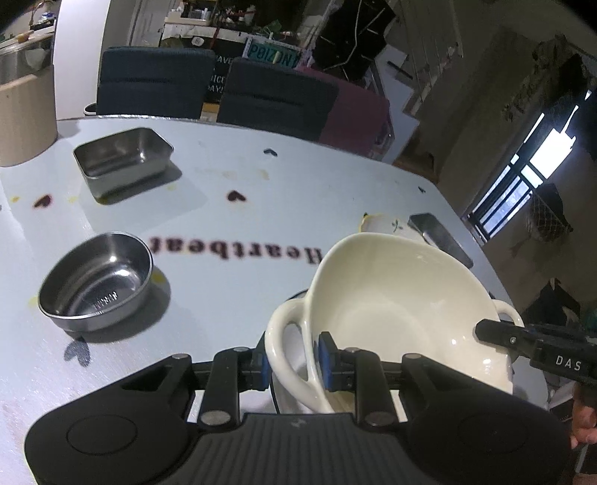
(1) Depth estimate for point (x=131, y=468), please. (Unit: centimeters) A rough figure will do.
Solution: Approximately 4 centimeters.
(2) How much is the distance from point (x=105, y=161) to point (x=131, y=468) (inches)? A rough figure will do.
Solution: About 18 inches.
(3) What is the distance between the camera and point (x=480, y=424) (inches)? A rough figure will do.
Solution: Its depth is about 2 inches.
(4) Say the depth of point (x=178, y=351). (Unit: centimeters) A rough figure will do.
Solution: Depth: 23 centimeters.
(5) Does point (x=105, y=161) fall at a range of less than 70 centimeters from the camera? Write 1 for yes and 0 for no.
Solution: 1
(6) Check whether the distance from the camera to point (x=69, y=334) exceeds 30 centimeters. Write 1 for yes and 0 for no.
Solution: 0
